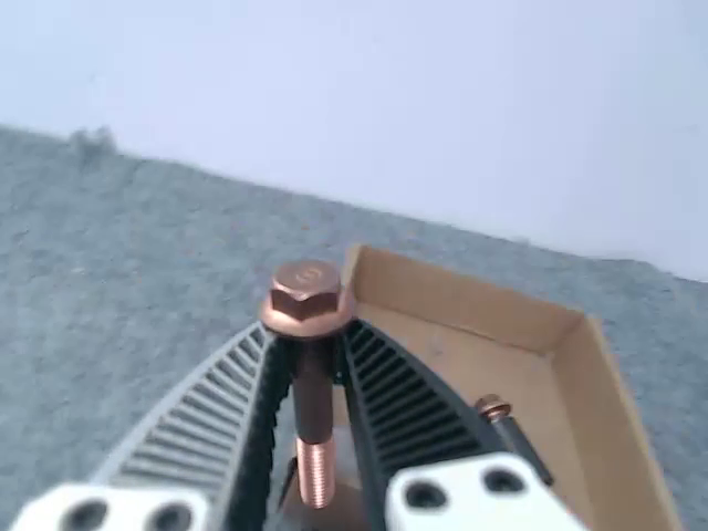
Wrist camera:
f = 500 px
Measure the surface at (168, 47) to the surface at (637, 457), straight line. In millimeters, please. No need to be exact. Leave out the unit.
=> 353
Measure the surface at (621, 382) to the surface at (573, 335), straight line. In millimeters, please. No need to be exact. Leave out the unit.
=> 45
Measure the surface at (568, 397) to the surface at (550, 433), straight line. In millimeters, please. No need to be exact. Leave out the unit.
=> 27
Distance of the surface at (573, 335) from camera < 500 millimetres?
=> yes
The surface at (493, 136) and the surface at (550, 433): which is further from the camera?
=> surface at (493, 136)
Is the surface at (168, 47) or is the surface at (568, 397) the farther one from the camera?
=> surface at (168, 47)
